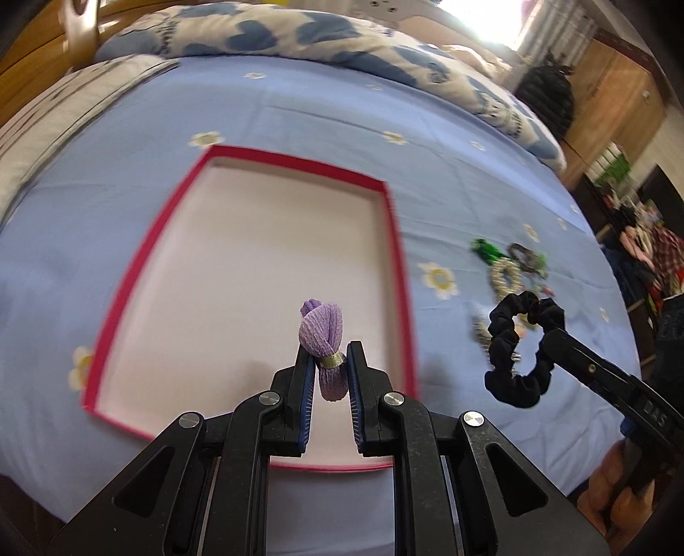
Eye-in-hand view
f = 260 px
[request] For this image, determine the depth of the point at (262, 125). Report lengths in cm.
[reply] 33.5 centimeters
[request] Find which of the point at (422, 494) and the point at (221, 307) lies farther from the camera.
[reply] the point at (221, 307)
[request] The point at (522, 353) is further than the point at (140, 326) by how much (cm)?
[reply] 8.7 centimeters
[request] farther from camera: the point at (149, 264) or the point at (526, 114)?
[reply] the point at (526, 114)
